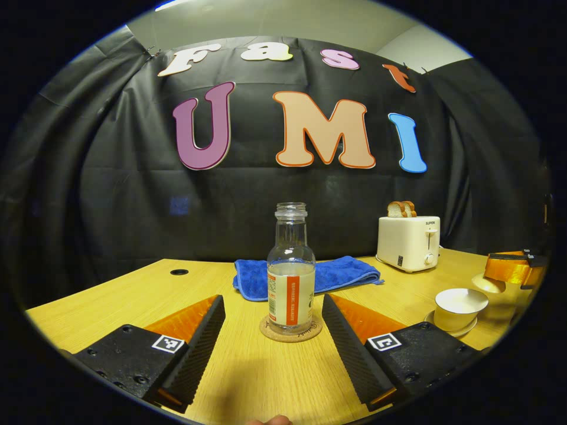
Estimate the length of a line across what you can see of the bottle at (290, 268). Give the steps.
Actual size ≈ 5.1 cm
Edge pixels: (267, 268), (314, 268)
Size in pixels = 314 - 267 = 47 px
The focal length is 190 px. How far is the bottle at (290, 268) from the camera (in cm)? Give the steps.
Depth = focal length × actual size / size in pixels = 190 × 5.1 / 47 = 20.6 cm
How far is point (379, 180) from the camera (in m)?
0.538
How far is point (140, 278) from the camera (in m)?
0.368
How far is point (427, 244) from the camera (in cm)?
33.9
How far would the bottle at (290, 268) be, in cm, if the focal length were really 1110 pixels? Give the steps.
Depth = focal length × actual size / size in pixels = 1110 × 5.1 / 47 = 120.4 cm
